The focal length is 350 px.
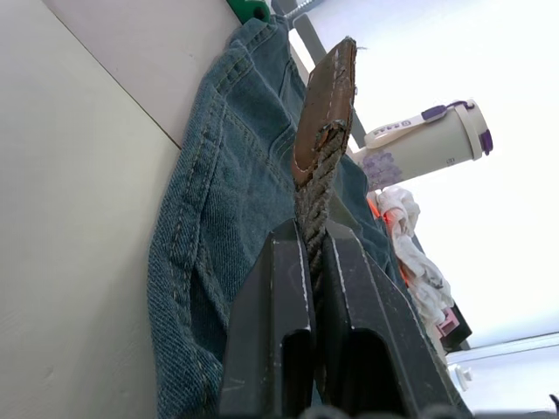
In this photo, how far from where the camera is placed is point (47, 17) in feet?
0.37

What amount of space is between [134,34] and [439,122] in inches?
16.09

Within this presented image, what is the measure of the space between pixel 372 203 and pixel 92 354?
1.699 feet

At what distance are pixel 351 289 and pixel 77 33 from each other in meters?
0.13

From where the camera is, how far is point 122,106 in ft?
0.43

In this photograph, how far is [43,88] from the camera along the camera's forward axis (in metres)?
0.10

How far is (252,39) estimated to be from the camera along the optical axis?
0.28 m

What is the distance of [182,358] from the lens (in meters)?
0.10

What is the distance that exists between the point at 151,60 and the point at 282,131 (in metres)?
0.13

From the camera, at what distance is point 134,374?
0.302 ft

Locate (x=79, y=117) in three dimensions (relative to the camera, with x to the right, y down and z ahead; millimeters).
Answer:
(-65, -30, 110)

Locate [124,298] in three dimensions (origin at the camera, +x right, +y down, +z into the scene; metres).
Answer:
(-0.045, 0.026, 0.099)

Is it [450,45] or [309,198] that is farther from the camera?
[450,45]

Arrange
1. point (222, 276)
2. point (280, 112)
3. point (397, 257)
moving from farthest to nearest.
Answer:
point (397, 257), point (280, 112), point (222, 276)

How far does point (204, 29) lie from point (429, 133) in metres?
0.34

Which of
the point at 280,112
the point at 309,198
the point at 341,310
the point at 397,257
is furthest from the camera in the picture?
the point at 397,257

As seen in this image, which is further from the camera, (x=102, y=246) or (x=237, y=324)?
(x=102, y=246)

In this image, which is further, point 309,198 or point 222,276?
point 222,276

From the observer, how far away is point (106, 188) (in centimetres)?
10.8

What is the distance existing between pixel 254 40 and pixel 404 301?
27.6 centimetres

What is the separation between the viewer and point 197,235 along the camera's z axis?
0.14 metres

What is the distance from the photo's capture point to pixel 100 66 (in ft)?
0.42

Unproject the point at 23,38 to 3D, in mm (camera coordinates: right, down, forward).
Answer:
(-77, -52, 102)
